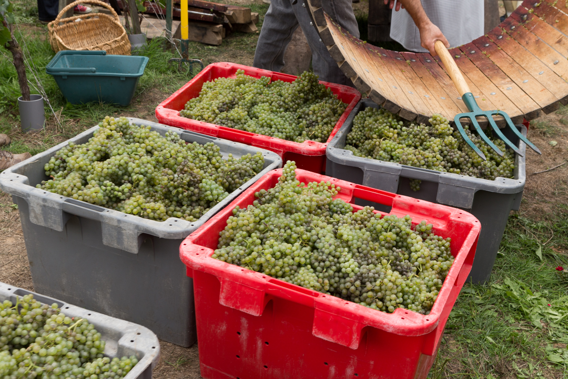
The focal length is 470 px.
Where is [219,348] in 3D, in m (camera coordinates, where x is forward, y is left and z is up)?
(1.70, 0.23, -0.57)

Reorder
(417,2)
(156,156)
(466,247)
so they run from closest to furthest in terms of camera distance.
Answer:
(466,247), (156,156), (417,2)

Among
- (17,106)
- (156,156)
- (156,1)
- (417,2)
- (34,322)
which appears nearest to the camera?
(34,322)

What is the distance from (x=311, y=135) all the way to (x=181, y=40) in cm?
245

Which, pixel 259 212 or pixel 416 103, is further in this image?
pixel 416 103

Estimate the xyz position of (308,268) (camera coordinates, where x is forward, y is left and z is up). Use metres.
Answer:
(1.59, -0.08, -0.26)

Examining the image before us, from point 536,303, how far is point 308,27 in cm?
205

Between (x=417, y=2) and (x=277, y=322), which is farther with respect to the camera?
(x=417, y=2)

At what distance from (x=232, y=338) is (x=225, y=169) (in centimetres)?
73

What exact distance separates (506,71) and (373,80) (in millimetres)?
1048

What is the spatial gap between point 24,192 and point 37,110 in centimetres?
193

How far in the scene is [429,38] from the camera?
290cm

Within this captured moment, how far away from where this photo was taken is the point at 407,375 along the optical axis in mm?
1448

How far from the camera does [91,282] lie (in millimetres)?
1949

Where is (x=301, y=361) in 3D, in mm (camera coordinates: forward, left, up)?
(1580, -57, -577)

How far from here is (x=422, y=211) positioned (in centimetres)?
189

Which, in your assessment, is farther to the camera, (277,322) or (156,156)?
(156,156)

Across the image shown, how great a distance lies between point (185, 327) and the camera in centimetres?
189

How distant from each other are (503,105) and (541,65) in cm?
48

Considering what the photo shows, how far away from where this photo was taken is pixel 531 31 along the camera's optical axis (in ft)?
9.82

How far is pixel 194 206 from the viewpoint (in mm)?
1912

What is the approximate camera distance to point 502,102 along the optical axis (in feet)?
8.62

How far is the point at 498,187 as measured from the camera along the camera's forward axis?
198 cm
